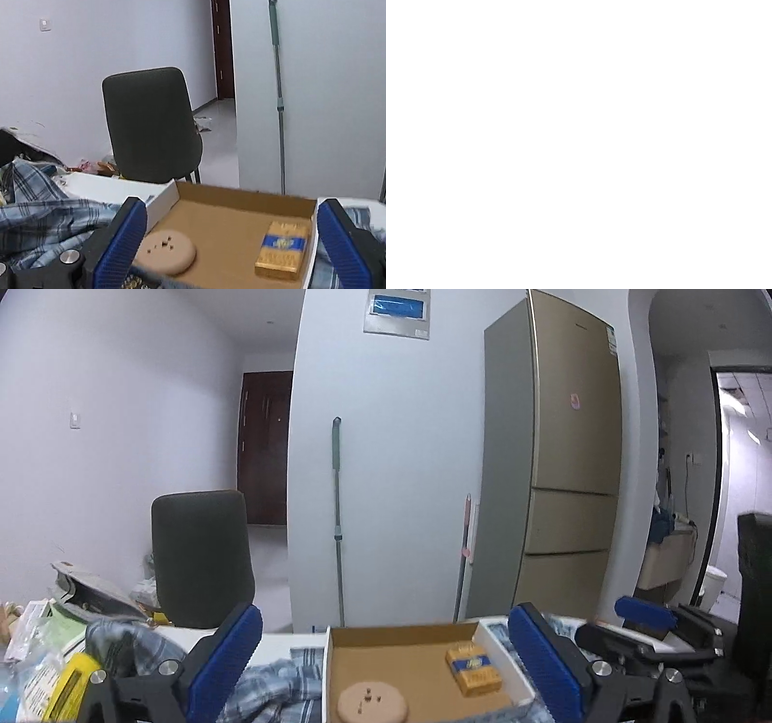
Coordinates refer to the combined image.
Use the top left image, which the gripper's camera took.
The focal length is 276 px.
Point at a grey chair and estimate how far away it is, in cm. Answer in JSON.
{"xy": [150, 125], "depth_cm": 113.0}
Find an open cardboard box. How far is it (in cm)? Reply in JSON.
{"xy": [231, 223], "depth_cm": 40.1}
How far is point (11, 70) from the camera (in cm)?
131.0
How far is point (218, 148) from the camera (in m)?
2.75
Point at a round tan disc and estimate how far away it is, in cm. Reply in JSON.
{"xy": [166, 252], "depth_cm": 32.8}
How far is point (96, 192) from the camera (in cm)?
51.6
